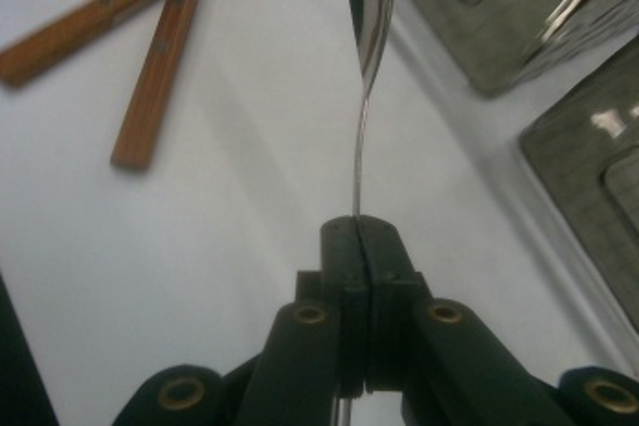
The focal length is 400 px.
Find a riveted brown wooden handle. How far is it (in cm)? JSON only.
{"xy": [134, 147], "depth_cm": 17.6}
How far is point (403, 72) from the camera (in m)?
0.211
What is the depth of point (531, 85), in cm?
21.5
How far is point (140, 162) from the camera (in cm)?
17.6
